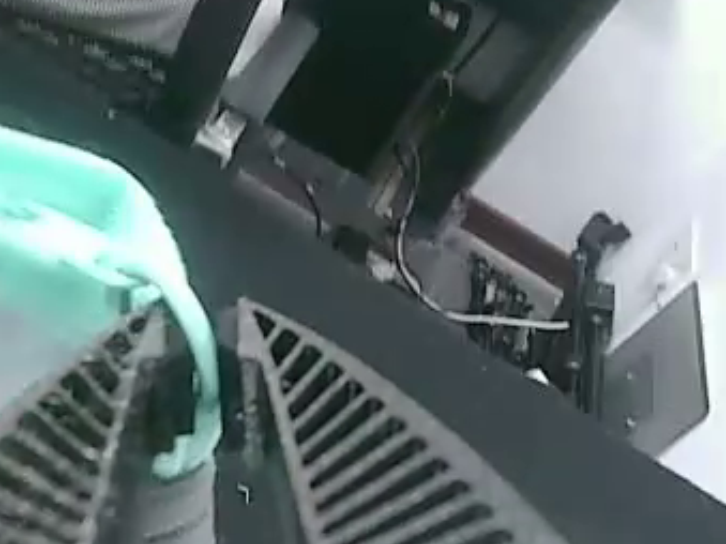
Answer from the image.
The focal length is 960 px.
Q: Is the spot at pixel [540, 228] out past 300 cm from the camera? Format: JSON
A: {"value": false}
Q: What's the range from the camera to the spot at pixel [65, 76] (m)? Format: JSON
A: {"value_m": 0.495}
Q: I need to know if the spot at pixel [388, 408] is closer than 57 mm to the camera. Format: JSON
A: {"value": false}
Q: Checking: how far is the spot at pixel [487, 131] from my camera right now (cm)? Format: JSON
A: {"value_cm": 156.7}
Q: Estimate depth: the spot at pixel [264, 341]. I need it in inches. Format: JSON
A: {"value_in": 5.2}
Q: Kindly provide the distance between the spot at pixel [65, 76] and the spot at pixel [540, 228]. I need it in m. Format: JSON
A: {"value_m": 1.426}
